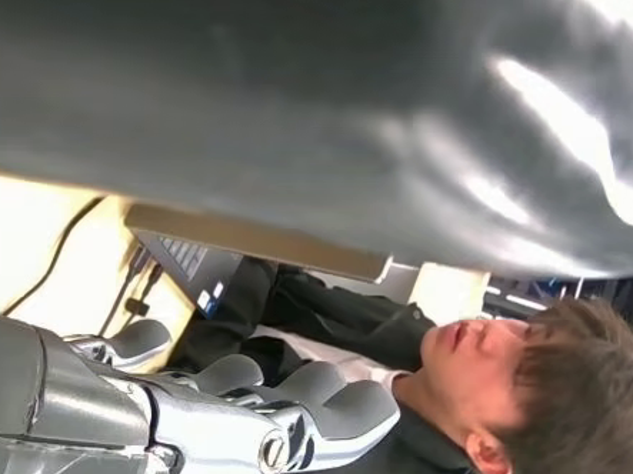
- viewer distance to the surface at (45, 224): 44 centimeters
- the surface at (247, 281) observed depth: 70 centimeters
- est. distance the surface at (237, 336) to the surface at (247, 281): 6 centimeters
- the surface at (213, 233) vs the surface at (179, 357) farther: The surface at (179, 357)
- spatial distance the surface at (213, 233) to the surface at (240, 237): 3 centimeters
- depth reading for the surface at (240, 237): 44 centimeters
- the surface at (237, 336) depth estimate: 69 centimeters
